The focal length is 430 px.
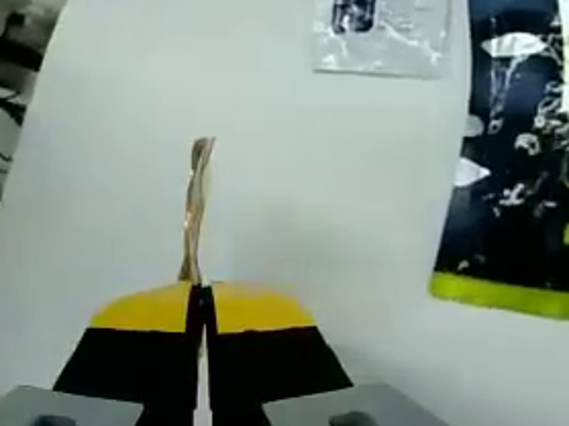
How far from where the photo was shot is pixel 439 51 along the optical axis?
0.521 feet

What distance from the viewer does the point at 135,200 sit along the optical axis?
24.1 centimetres

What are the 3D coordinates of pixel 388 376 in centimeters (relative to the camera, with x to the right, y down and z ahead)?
(4.2, 6.5, 15.7)

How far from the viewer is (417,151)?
0.530 feet

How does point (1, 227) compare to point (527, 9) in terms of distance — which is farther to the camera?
point (1, 227)

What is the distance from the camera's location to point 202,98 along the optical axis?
224 millimetres

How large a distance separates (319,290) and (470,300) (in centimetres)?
6.2

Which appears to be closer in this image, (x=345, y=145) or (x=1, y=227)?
(x=345, y=145)

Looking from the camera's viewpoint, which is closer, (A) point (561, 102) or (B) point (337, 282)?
(A) point (561, 102)

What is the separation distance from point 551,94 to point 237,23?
0.165m

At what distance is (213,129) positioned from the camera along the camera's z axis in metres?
0.217

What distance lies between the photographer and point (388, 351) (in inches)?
6.25

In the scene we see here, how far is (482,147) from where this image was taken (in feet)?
0.479

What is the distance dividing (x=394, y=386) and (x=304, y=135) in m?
0.113

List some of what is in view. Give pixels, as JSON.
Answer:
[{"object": "clear sachet", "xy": [382, 17]}, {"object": "gold sachet", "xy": [196, 202]}]

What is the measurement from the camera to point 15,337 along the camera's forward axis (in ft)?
0.983

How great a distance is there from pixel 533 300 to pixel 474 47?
96 millimetres

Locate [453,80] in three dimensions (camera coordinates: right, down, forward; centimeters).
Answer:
(6.8, -4.7, 15.6)
